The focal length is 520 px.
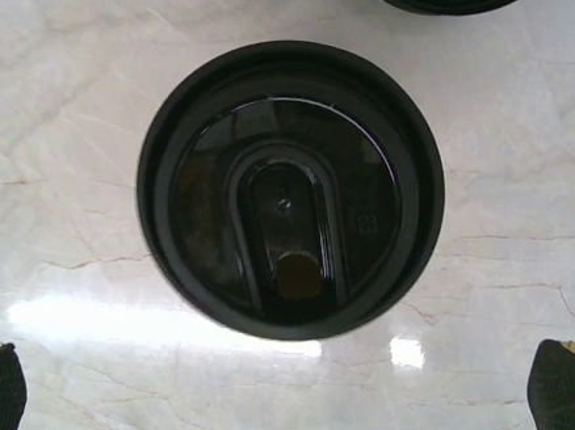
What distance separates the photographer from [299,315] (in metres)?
0.143

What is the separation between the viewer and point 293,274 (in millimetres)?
142

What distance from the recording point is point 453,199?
0.842 ft

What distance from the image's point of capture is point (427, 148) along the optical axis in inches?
5.48

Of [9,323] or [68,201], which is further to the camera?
[9,323]

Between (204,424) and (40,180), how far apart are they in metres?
0.163

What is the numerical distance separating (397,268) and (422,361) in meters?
0.160

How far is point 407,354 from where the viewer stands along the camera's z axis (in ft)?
0.918

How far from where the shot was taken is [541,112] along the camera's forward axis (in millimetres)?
244

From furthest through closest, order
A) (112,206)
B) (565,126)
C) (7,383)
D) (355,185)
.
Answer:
(112,206) > (565,126) > (355,185) > (7,383)

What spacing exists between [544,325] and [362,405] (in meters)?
0.103

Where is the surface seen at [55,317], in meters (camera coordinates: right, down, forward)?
(-0.130, 0.057, 0.287)

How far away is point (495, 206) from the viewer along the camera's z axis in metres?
0.257

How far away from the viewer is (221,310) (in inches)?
5.77

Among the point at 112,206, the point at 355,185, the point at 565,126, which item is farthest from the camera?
the point at 112,206

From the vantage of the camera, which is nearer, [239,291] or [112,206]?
[239,291]

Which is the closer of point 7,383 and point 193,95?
point 7,383

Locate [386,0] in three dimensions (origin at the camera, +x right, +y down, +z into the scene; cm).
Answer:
(4.2, -9.0, 21.2)

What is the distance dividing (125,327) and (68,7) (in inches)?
6.72

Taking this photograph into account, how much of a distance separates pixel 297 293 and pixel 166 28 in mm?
162

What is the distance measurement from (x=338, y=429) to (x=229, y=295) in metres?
0.182

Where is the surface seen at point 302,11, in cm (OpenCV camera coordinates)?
(0.7, -9.6, 23.7)

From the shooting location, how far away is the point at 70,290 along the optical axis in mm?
282
